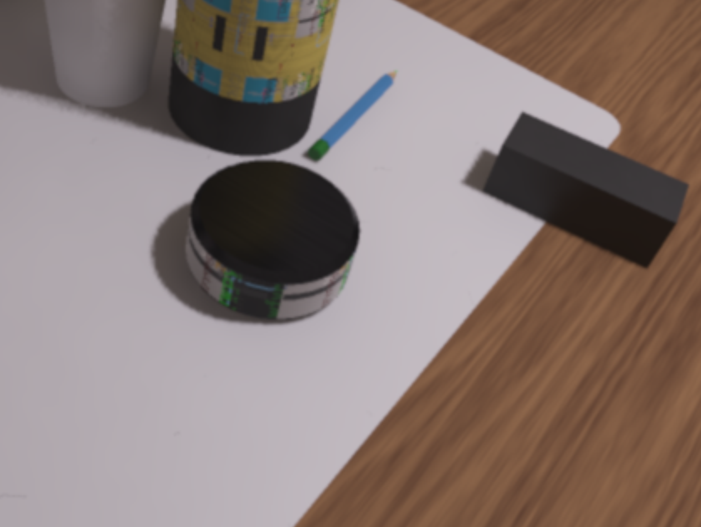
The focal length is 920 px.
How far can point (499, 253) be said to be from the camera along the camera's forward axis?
0.516 m

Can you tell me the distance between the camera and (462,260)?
0.507 m

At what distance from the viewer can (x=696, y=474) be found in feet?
1.461

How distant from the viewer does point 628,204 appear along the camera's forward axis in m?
0.512

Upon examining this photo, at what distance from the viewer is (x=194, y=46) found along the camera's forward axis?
48.3 cm

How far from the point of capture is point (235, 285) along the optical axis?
432 mm

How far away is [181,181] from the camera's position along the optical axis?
0.502 metres

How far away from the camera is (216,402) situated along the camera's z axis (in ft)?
1.357

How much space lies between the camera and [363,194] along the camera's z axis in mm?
525
